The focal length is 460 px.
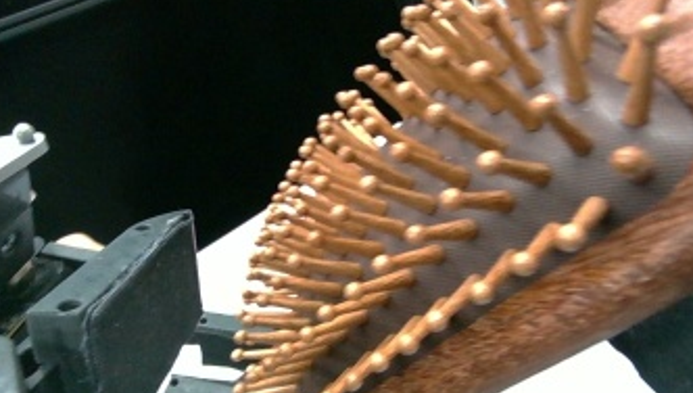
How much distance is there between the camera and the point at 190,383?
149mm

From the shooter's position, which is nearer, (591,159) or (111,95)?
(591,159)

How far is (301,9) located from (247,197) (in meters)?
0.601

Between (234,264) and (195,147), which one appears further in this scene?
(195,147)

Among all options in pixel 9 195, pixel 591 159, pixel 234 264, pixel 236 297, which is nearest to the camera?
pixel 591 159

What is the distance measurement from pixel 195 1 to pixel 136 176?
0.498 meters

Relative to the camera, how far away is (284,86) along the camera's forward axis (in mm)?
1413

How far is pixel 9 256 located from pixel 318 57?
137.2cm

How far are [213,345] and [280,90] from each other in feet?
4.289

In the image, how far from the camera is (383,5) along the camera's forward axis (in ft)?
4.950

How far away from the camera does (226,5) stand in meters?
1.272

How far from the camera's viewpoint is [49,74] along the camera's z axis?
107.3 cm

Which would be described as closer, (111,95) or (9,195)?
(9,195)

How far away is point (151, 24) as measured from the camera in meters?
1.171

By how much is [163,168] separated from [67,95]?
289 mm

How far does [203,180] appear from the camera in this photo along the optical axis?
1333mm

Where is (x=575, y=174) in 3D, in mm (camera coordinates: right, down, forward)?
(37, -4, 73)

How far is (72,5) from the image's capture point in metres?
1.054

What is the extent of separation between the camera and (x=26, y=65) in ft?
3.426

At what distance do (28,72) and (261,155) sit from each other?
0.619 metres

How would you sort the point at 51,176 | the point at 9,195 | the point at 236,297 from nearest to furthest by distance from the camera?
the point at 9,195, the point at 236,297, the point at 51,176

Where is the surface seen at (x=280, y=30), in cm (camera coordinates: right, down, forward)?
(-19.8, -50.1, 137.4)

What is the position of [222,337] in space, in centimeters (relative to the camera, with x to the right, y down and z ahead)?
(-4.5, 5.1, 16.5)
